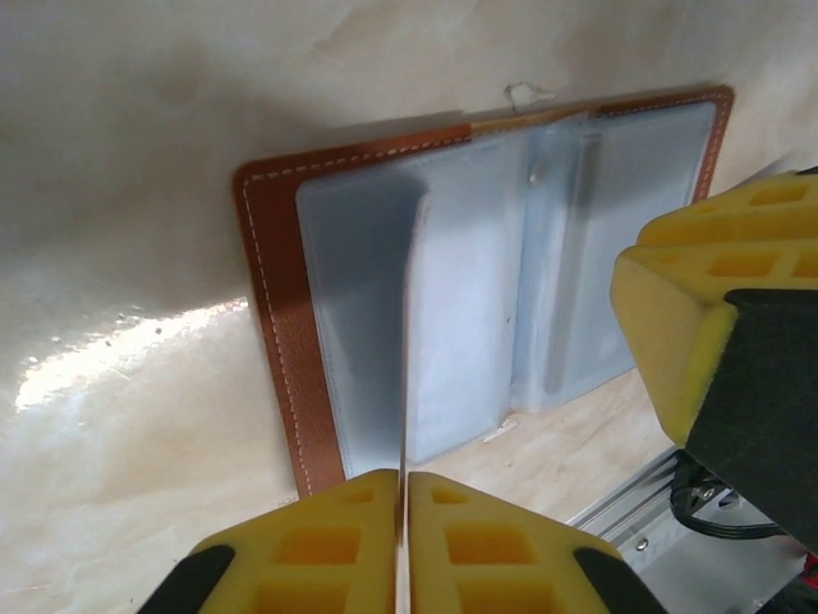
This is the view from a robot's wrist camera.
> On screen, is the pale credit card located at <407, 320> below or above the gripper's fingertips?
above
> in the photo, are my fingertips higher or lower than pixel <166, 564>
higher
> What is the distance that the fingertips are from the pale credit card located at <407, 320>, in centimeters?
5.5cm
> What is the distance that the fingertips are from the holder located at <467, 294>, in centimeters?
6.7cm
